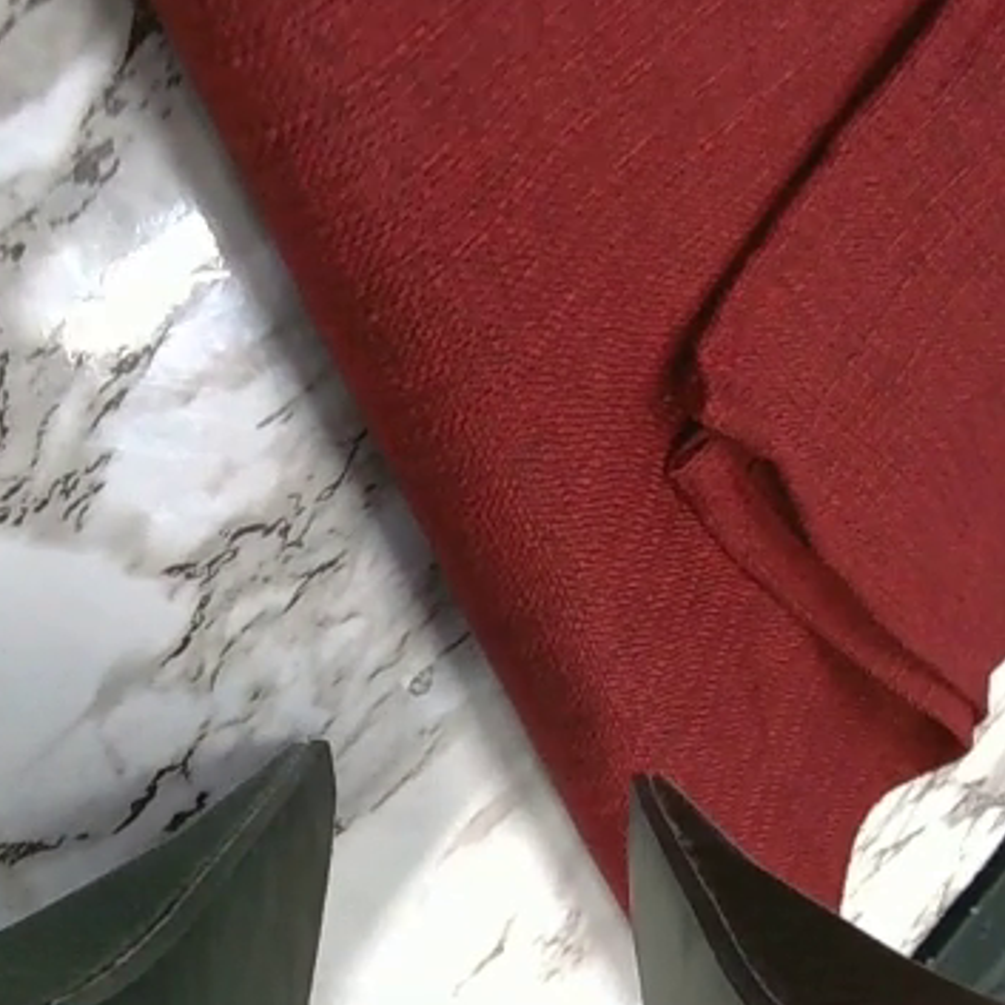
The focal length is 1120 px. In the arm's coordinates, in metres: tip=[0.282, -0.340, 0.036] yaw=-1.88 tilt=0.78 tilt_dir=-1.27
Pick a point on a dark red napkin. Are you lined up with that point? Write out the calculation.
Dark red napkin: pixel (784, 314)
Where the gripper would land if lowered straight down: (398, 742)
Offset right in the picture ≈ 0.064 m
Offset up in the picture ≈ 0.055 m
Picture right, in the arm's axes = (cos(yaw), sin(yaw)) = (cos(-1.88), sin(-1.88)) = (-0.304, -0.953)
Picture up, in the arm's axes = (-sin(yaw), cos(yaw)) = (0.953, -0.304)
Move = offset right × picture right + offset up × picture up = 0.064 × (-0.304, -0.953) + 0.055 × (0.953, -0.304) = (0.033, -0.078) m
Target = tip + move = (0.282, -0.340) + (0.033, -0.078) = (0.315, -0.418) m
Distance to move = √(0.033² + (-0.078)²) = 0.085 m
Lined up (within 0.02 m)? 0.085 ≥ 0.02, so no
